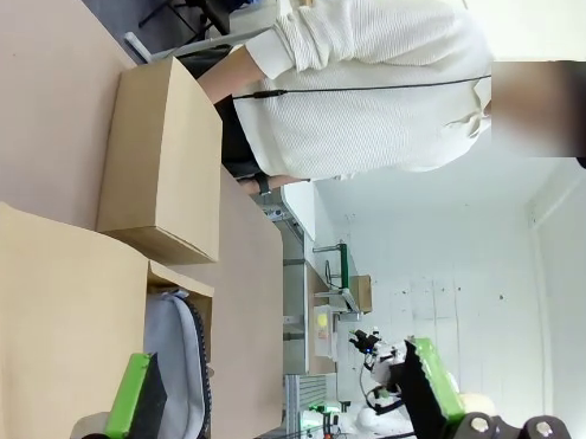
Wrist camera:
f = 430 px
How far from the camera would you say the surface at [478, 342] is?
Looks like 3.474 metres.
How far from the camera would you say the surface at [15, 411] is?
Looks like 0.232 metres.
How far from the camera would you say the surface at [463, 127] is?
Looks like 0.835 metres.
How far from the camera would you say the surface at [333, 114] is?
Looks like 0.831 metres.
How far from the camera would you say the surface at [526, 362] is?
Looks like 3.312 metres.
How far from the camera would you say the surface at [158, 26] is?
Looks like 2.095 metres.
